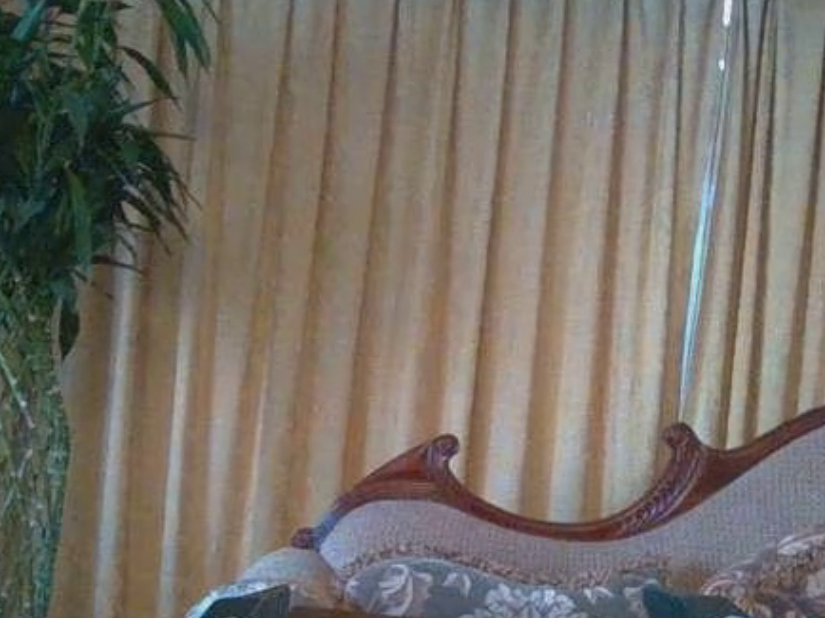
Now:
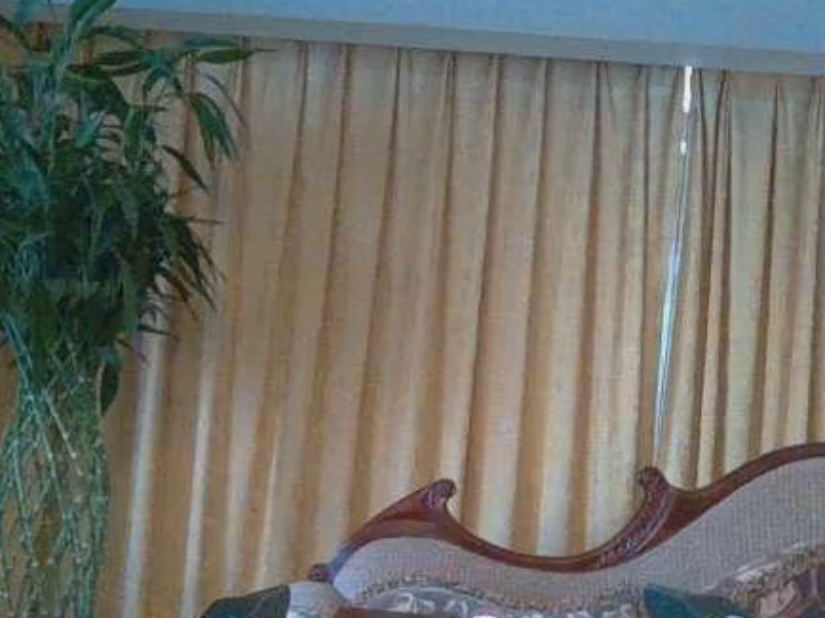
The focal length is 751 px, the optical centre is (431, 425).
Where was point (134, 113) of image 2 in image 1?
[86, 4]
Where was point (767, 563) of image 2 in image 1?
[814, 535]
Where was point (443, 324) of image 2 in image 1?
[448, 262]
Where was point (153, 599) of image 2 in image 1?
[129, 566]
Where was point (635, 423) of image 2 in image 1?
[660, 374]
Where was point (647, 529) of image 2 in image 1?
[674, 494]
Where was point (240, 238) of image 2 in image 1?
[221, 164]
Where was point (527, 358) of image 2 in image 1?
[541, 301]
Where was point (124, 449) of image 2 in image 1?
[95, 399]
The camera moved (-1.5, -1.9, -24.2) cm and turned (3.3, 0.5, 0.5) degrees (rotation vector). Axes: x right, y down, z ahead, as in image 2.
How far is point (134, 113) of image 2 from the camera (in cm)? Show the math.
In image 1: (86, 4)
Lens distortion: small
Corrected for the turn = (86, 4) rotated by (-3.3, -0.5, -0.5) degrees = (85, 61)
Shift in y = 61 - 113 = -52 px
Pixels from centre = 61 - 425 = -364 px
Depth = (focal length × move down - pixels from centre × move ahead) / shift = (751 × (-1.9) - (-364) × (-24.2)) / (-52) = (-1426.9 - 8808.8) / (-52) = -10235.7 / (-52) = 196.8 cm
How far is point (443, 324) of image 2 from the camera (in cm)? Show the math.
In image 1: (448, 262)
Lens distortion: small
Corrected for the turn = (448, 262) rotated by (-3.3, -0.5, -0.5) degrees = (440, 307)
Shift in y = 307 - 324 = -17 px
Pixels from centre = 307 - 425 = -118 px
Depth = (focal length × move down - pixels from centre × move ahead) / shift = (751 × (-1.9) - (-118) × (-24.2)) / (-17) = (-1426.9 - 2855.6) / (-17) = -4282.5 / (-17) = 251.9 cm
